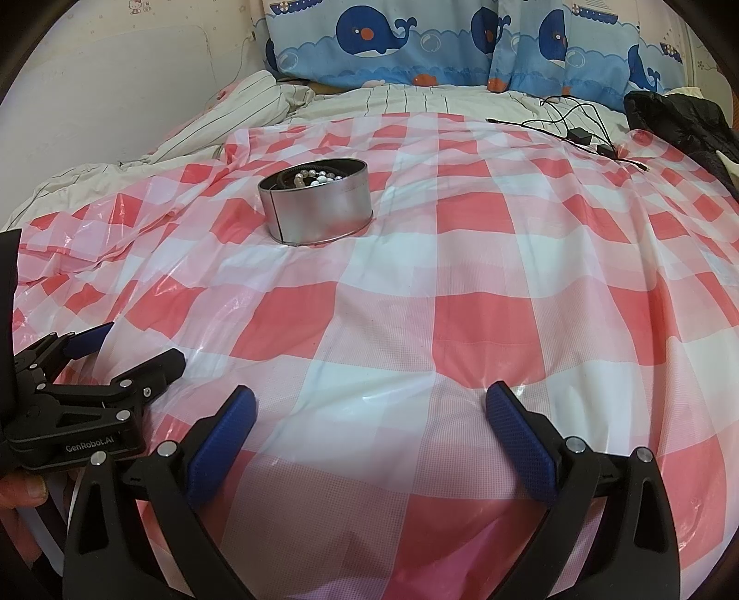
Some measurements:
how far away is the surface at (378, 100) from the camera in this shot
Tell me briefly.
Roughly 662 millimetres.
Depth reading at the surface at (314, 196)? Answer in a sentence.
I'd estimate 199 millimetres.
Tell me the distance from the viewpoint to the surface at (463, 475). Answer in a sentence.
It's roughly 84 millimetres from the lens.
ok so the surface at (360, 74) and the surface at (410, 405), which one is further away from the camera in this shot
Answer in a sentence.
The surface at (360, 74) is the farther one.
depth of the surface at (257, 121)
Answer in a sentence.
The depth is 626 millimetres.
